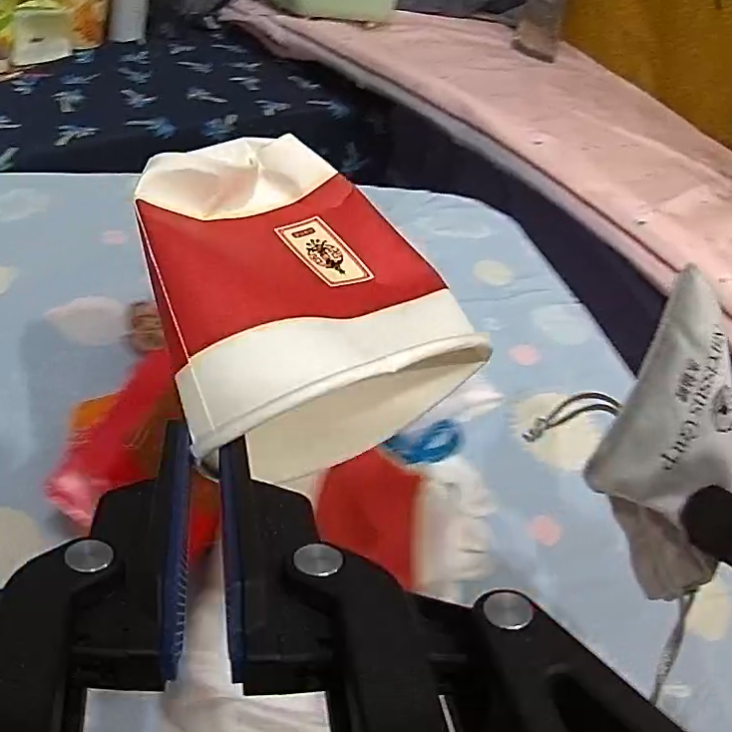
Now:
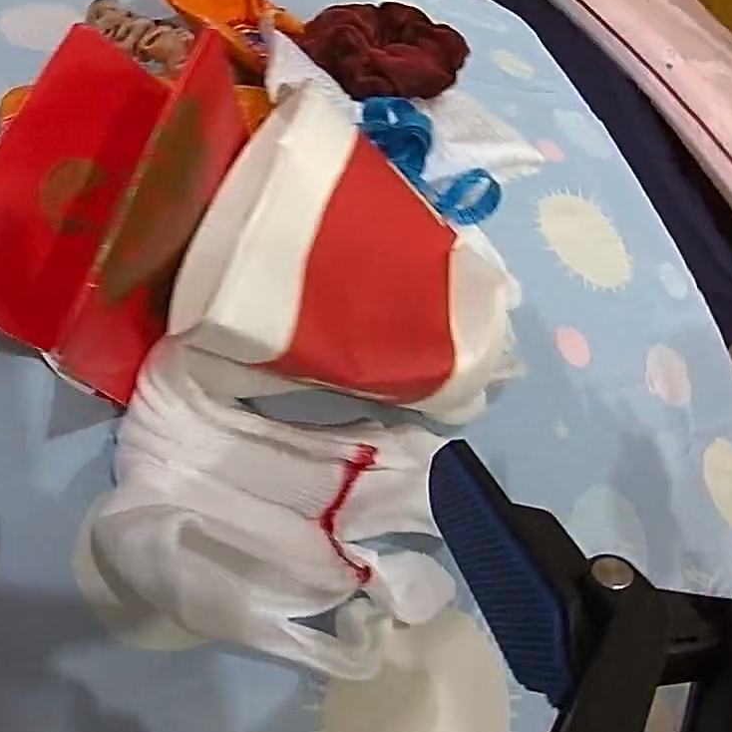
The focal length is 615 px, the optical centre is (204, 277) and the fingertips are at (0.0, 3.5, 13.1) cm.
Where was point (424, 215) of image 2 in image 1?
[394, 471]
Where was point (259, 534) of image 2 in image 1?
[287, 709]
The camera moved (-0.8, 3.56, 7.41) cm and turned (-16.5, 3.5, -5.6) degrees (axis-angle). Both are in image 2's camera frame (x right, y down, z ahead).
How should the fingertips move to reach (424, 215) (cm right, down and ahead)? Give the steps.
Same point in image 1: (394, 471)
Lens distortion: too large to triangulate
Estimated depth ≈ 17.0 cm
Right of the camera ≈ 6.4 cm
Down from the camera ≈ -1.8 cm
Offset = (right, down, depth) - fingertips = (6.4, -1.8, 17.0) - (0.0, 3.5, 13.1) = (6.4, -5.3, 3.9) cm
Would the fingertips close on that exact spot? no
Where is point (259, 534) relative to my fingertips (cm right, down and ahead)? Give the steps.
Same point in image 1: (287, 709)
Lens distortion: too large to triangulate
Estimated depth ≈ 13.8 cm
Right of the camera ≈ 1.3 cm
Down from the camera ≈ 6.2 cm
Offset = (right, down, depth) - fingertips = (1.3, 6.2, 13.8) - (0.0, 3.5, 13.1) = (1.3, 2.7, 0.7) cm
Would the fingertips close on that exact spot? no
